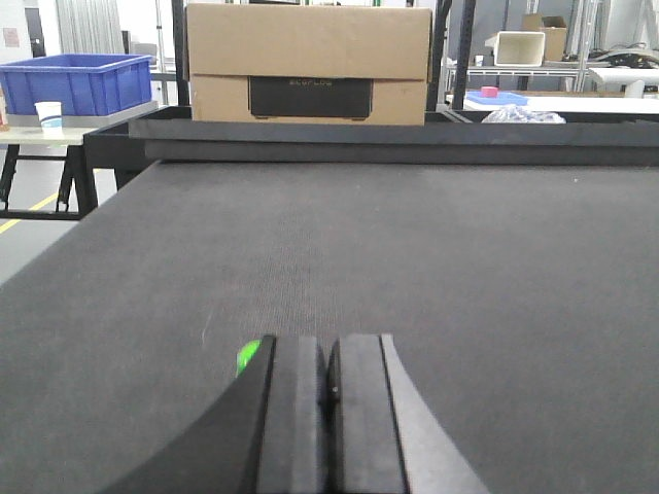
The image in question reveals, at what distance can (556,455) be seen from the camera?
1.009 ft

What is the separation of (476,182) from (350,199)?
9.71 inches

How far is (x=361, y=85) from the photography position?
0.962 metres

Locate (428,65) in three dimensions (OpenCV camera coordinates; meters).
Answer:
(0.215, -0.309, 0.988)

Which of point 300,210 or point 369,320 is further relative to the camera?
point 300,210

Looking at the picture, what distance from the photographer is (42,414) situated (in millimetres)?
339

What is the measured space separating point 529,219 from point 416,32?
43.3 centimetres

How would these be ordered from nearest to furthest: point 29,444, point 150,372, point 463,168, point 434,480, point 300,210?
point 434,480
point 29,444
point 150,372
point 300,210
point 463,168

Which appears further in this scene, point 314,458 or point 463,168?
point 463,168

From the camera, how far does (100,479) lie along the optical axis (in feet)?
0.946

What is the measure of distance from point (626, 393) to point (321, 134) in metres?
0.694

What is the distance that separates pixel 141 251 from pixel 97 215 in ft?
0.536

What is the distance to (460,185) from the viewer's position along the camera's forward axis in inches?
33.74

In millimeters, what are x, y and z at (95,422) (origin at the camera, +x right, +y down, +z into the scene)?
(-144, 128, 331)

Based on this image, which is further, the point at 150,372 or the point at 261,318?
the point at 261,318

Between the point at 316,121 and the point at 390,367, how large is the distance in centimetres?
90.3

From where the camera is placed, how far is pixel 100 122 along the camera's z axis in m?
1.452

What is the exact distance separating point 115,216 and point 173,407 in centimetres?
42.4

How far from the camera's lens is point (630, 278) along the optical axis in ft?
1.770

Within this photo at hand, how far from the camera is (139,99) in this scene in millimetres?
1675

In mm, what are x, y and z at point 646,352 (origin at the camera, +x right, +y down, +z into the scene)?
(265, 104, 413)

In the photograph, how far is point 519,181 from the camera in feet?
2.917

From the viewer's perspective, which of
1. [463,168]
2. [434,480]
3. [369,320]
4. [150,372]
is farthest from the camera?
[463,168]
